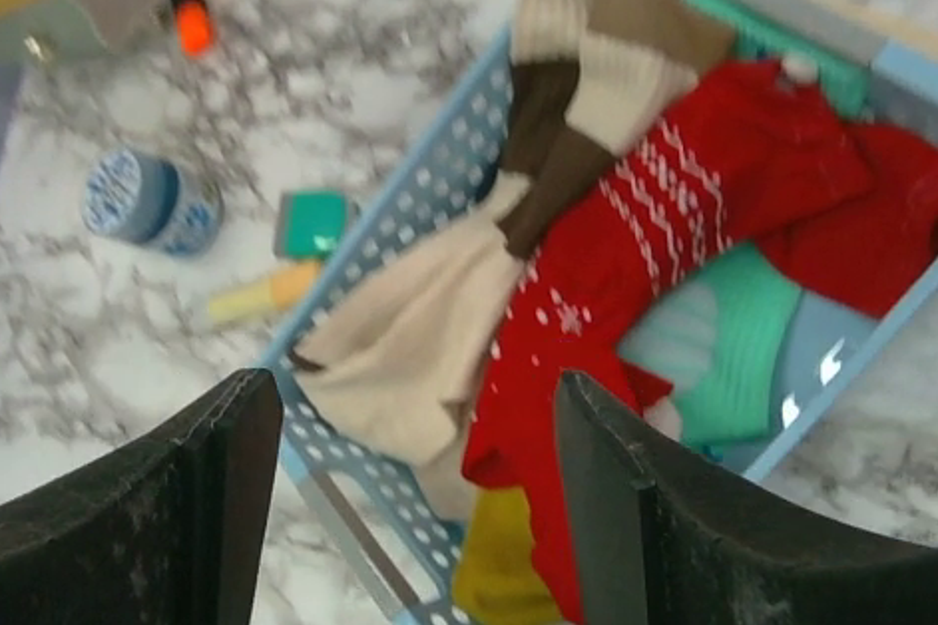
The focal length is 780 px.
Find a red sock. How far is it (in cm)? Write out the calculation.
Position in the image: (859, 253)
Endpoints: (813, 292), (930, 146)
Size in pixels = sqrt((930 - 813)^2 + (292 - 146)^2) = 187 px
True size ≈ 7.5 cm
Depth = focal length * true size / size in pixels = 780 * 7.5 / 187 = 31.3 cm
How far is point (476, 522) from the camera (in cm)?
37.2
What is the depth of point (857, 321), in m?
0.330
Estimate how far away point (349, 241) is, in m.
0.383
